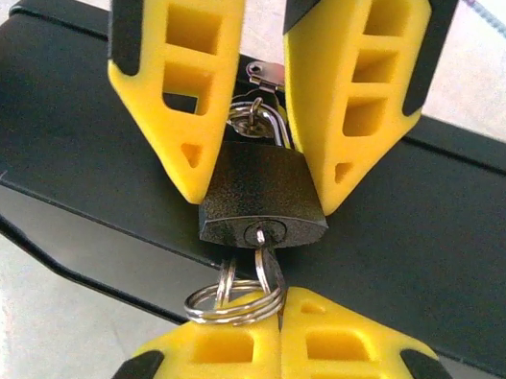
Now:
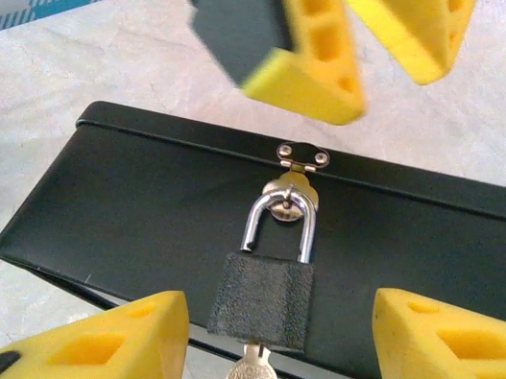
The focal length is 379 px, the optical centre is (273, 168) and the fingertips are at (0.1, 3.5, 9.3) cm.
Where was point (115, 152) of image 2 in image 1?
[55, 46]
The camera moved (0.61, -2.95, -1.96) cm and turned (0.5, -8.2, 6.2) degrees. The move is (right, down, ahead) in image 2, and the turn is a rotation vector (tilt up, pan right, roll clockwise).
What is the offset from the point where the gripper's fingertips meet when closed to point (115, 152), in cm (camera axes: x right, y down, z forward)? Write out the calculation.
Match in image 1: (55, 46)
Lens distortion: small
With the camera's turn undone = (55, 46) rotated by (-0.5, 8.2, -6.2) degrees = (112, 78)
Parallax in y = 78 - 152 = -74 px
Pixels from centre = 78 - 168 = -90 px
Depth = (focal length * move down - pixels from centre * move ahead) / parallax = (379 * (-2.95) - (-90) * (-1.96)) / (-74) = (-1118.05 - 176.4) / (-74) = -1294.45 / (-74) = 17.5 cm
Right of the camera = (x - centre x) * depth / focal length = (115 - 273) * 17.5 / 379 = -7.3 cm
Down from the camera = (y - centre y) * depth / focal length = (152 - 168) * 17.5 / 379 = -0.7 cm
Offset = (right, down, depth) - fingertips = (-7.3, -0.7, 17.5) - (0.1, 3.5, 9.3) = (-7.4, -4.2, 8.2) cm
If I closed now, would that point be between the fingertips? no
